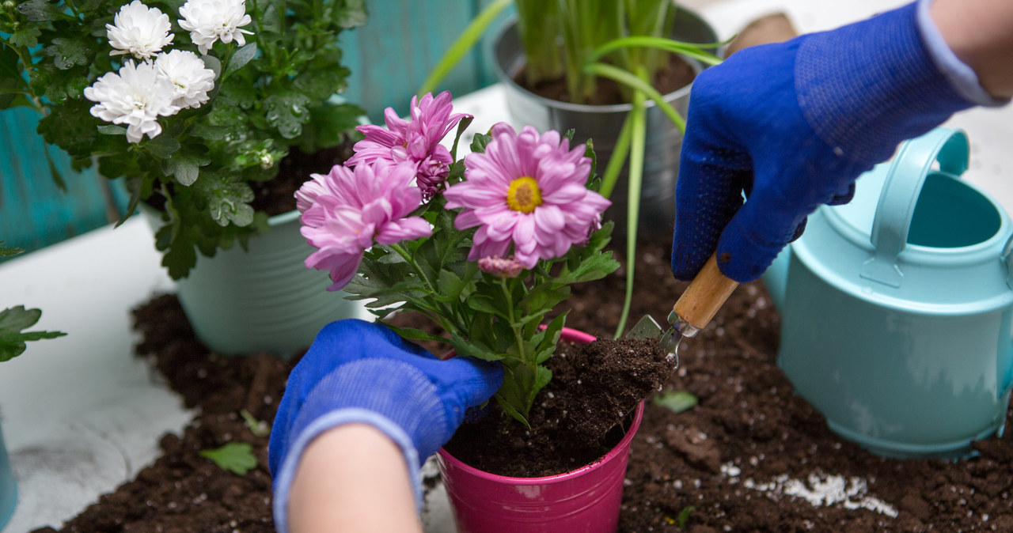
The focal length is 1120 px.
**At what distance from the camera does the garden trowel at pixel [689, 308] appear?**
Maybe 59.2cm.

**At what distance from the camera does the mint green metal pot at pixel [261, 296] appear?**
Maybe 77.0cm.

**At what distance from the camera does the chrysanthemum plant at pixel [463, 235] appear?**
Maybe 57.5cm.

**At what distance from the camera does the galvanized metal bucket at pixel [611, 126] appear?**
Maybe 82.5cm.

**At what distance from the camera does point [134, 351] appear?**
Maybe 84.3cm.

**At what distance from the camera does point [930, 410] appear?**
Maybe 70.2cm.

